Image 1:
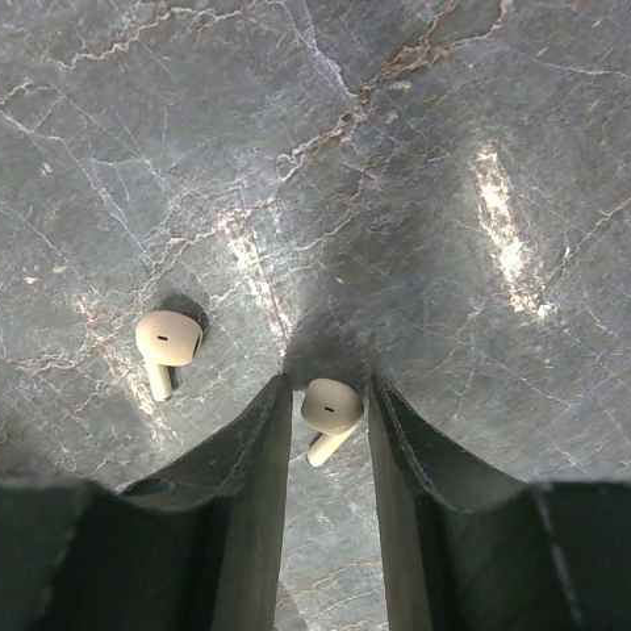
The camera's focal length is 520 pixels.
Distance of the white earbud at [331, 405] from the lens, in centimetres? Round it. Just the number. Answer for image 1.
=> 15
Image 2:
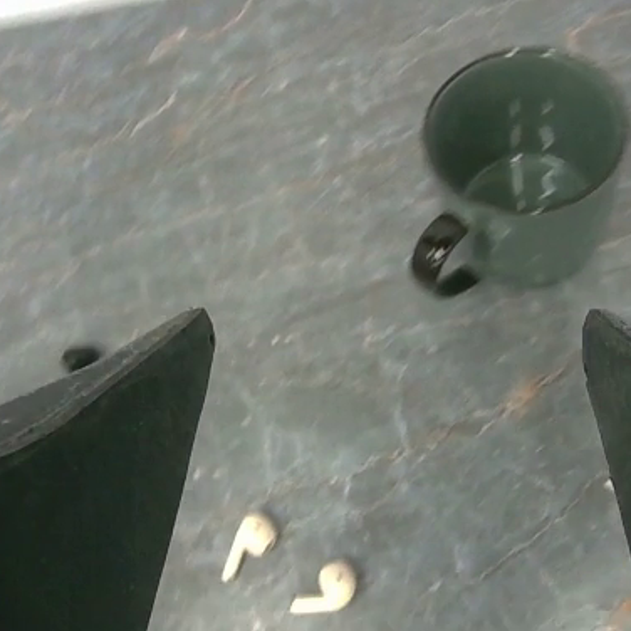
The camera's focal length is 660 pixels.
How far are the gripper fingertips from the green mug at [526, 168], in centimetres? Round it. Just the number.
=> 23
